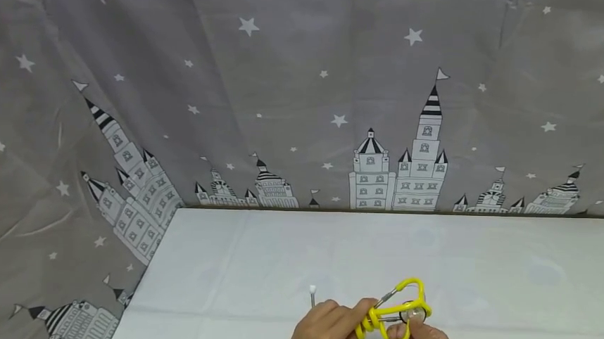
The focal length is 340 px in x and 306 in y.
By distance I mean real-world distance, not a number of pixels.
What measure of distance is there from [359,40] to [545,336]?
59.8 cm

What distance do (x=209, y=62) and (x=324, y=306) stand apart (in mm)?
407

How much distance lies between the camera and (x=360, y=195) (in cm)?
71.7

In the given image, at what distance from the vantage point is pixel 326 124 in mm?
587

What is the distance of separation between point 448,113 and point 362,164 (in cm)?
18.4

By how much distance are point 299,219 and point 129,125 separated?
380 mm

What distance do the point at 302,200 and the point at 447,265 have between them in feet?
1.11

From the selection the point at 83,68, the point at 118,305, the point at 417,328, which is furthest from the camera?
the point at 118,305

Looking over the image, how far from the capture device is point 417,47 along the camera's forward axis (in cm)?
47.9

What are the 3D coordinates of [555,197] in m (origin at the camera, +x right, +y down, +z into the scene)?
(0.503, 0.061, 0.618)

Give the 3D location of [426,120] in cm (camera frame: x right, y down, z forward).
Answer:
(21.1, -9.3, 56.3)

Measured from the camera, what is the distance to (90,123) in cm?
57.2

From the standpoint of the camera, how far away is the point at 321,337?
1.287 feet

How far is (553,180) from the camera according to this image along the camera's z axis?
0.59 m

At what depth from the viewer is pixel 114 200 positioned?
635mm

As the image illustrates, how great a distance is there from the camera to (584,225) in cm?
65.6

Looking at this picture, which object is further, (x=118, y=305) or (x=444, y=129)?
(x=118, y=305)

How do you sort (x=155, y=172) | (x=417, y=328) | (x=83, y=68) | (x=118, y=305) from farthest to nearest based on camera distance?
(x=155, y=172), (x=118, y=305), (x=83, y=68), (x=417, y=328)

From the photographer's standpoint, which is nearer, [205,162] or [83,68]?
[83,68]

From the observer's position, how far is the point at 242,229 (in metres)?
0.77

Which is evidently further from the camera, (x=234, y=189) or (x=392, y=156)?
(x=234, y=189)

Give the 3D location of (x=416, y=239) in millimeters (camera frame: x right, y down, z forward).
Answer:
(241, 163, 680)

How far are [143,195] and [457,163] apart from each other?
2.029ft
